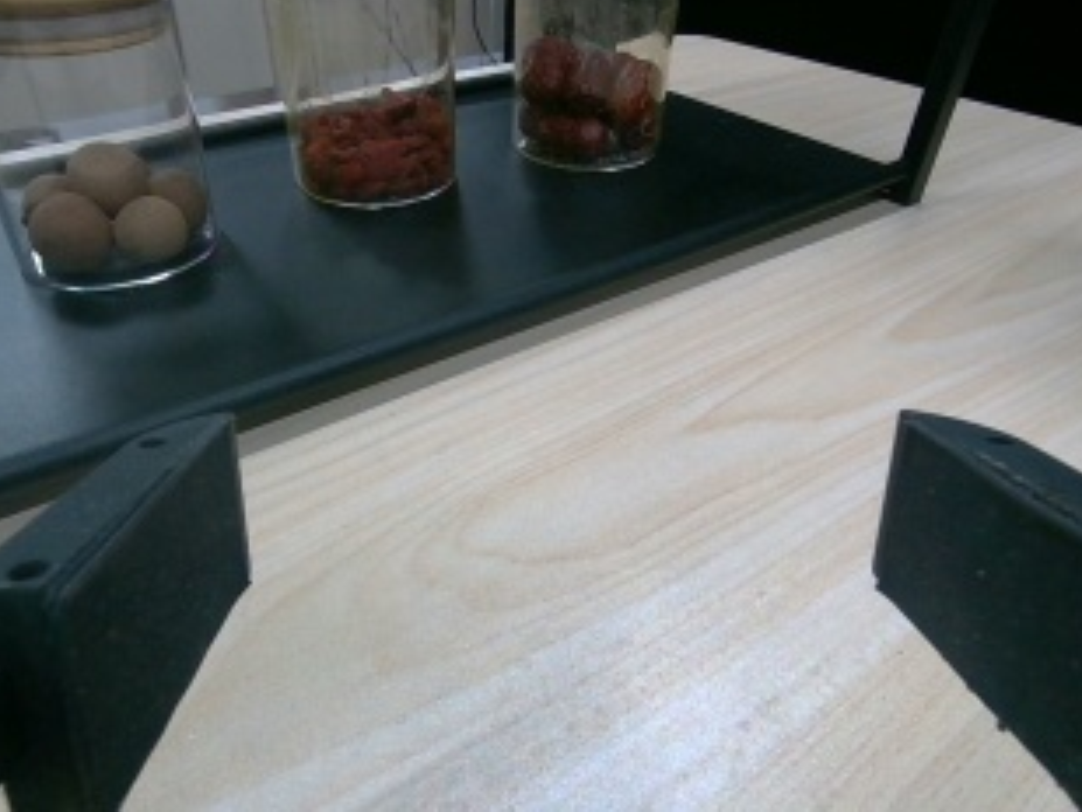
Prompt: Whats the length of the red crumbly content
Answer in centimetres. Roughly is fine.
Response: 6 cm.

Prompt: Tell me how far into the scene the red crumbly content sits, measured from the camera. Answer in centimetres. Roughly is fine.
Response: 27 cm.

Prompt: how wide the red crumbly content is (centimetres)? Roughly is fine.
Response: 4 cm.

